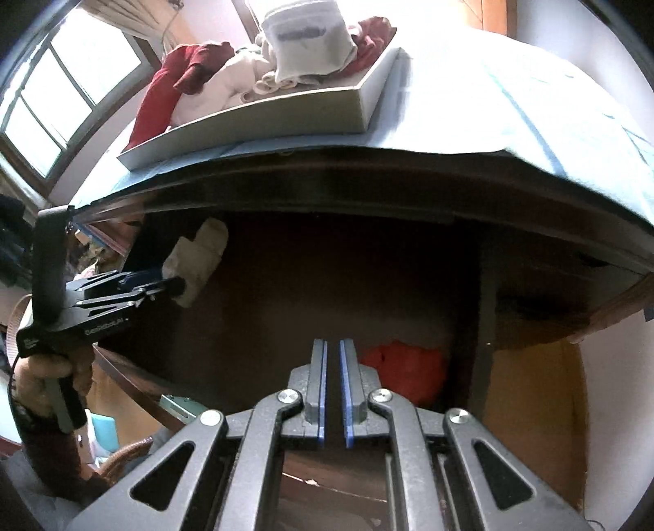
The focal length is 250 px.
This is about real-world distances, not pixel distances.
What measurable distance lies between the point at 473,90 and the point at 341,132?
132mm

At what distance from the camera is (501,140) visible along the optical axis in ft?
0.337

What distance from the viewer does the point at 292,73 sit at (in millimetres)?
177

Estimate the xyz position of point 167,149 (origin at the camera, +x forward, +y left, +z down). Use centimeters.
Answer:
(18.9, 16.3, -13.3)

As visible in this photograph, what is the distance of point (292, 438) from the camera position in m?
0.069

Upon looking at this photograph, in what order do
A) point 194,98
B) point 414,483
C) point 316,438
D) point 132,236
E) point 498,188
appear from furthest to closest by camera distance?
point 132,236
point 194,98
point 498,188
point 316,438
point 414,483

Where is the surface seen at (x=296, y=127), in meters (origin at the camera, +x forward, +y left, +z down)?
(0.140, 0.022, -0.100)

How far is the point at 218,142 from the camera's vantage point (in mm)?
169

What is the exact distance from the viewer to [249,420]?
7.1 cm

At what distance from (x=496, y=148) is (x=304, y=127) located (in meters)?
0.116

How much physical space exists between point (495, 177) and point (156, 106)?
0.353m

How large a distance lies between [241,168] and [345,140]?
7.6cm

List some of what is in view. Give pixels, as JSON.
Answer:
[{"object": "blue-covered tabletop", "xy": [511, 102]}]

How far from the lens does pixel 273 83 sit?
0.189m

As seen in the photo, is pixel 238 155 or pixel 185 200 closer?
pixel 238 155

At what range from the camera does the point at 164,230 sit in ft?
1.060

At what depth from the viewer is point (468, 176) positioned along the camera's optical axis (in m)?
0.113

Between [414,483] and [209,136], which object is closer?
[414,483]
